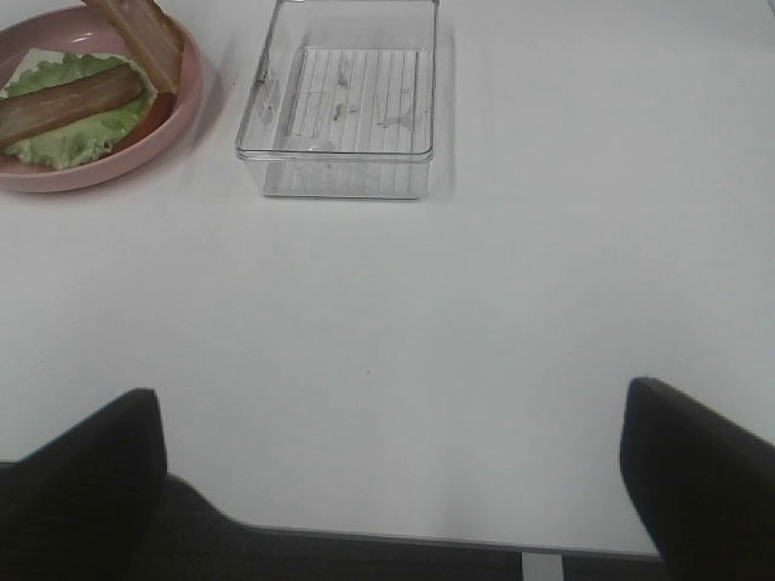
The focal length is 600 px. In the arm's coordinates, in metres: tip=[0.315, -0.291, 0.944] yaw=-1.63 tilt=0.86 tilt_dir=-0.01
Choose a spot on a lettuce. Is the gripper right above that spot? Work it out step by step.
Lettuce: pixel (81, 142)
Going straight down, the gripper lands at: (400, 528)
Offset right in the image ≈ -0.226 m
Offset up in the image ≈ 0.261 m
Image right, in the arm's axes = (cos(yaw), sin(yaw)) = (cos(-1.63), sin(-1.63)) = (-0.059, -0.998)
Image up, in the arm's axes = (-sin(yaw), cos(yaw)) = (0.998, -0.059)
Move = offset right * image right + offset up * image up = -0.226 * (-0.059, -0.998) + 0.261 * (0.998, -0.059) = (0.274, 0.210) m
Target = tip + move = (0.315, -0.291) + (0.274, 0.210) = (0.589, -0.081) m
Length of the move = sqrt(0.274^2 + 0.210^2) = 0.345 m
Lined up (within 0.02 m)? 0.345 >= 0.02, so no
